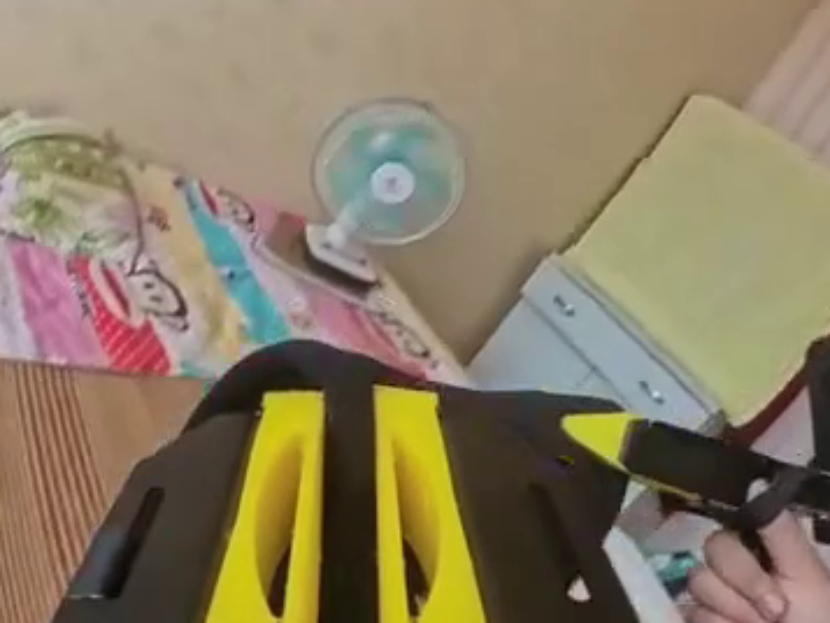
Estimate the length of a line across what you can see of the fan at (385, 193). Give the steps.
Actual span ≈ 37.3 cm
Endpoints: (315, 183), (455, 204)
Apparent span = √((455 − 315)² + (204 − 183)²) = 142 px
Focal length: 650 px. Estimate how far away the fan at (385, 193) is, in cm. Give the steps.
Depth = focal length × actual span / apparent span = 650 × 37.3 / 142 = 170.7 cm
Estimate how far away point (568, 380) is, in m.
2.358
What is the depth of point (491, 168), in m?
2.196
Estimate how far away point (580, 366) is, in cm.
239.8
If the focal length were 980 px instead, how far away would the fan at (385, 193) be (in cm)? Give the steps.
Depth = focal length × actual span / apparent span = 980 × 37.3 / 142 = 257.4 cm
